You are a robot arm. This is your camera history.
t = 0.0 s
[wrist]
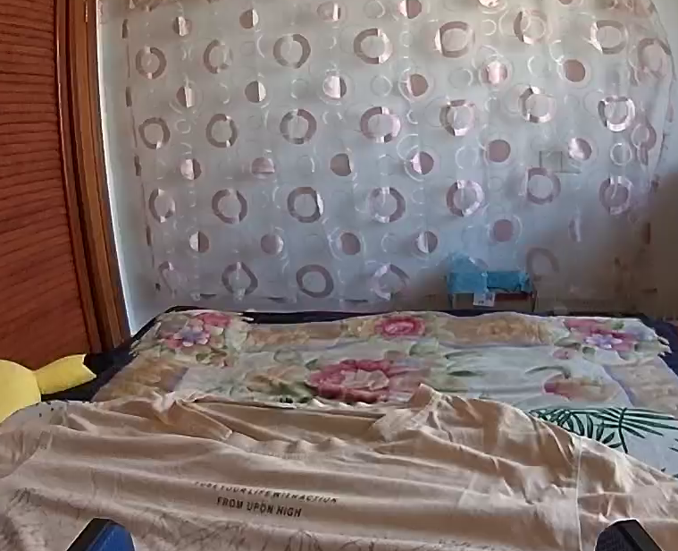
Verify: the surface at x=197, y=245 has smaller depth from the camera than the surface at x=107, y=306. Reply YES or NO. NO
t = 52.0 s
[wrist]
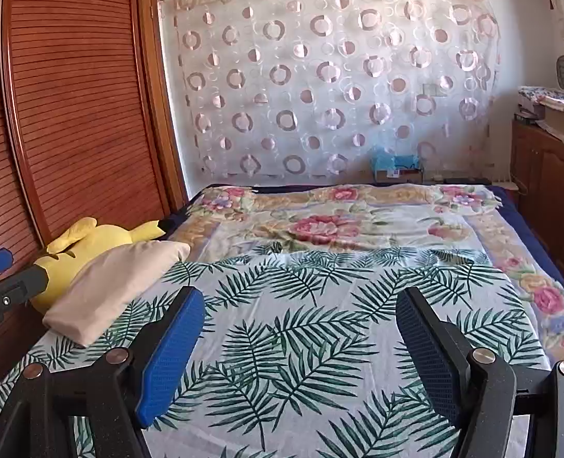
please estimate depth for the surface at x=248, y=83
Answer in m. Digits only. 2.04
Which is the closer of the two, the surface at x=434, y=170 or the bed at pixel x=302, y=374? bed at pixel x=302, y=374
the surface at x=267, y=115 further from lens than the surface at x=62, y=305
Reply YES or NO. YES
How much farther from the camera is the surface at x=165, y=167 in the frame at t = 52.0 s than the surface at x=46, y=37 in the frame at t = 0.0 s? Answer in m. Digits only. 0.25
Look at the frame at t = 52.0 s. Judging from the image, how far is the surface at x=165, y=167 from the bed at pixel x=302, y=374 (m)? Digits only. 1.34
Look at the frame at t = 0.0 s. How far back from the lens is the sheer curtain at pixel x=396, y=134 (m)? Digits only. 2.10
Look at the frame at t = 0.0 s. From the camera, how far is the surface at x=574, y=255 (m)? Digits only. 2.04
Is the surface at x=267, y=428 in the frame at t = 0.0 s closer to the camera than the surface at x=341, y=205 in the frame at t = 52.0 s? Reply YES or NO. YES
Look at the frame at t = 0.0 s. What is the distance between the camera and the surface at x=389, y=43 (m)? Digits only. 2.02
